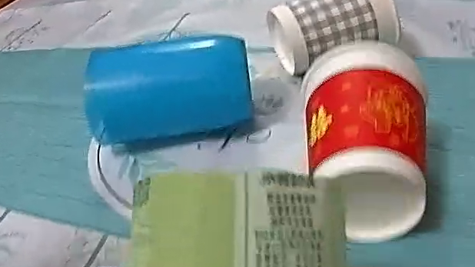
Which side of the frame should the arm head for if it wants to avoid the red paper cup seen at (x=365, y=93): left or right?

left

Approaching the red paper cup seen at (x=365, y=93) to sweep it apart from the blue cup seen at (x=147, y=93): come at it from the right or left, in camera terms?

left

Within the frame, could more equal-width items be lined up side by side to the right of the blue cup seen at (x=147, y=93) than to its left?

yes

